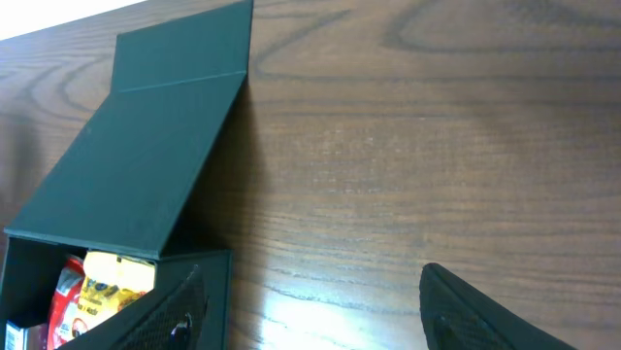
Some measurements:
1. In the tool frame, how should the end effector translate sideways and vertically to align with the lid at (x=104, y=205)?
The in-plane displacement from the gripper axis to the lid at (x=104, y=205) amounts to 16.9 cm to the left and 6.0 cm down.
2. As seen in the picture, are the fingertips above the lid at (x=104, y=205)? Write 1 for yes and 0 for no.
0.
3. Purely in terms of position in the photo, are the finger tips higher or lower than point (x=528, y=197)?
The finger tips are lower in the photo.
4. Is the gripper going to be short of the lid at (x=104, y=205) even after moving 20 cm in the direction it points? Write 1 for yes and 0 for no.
0
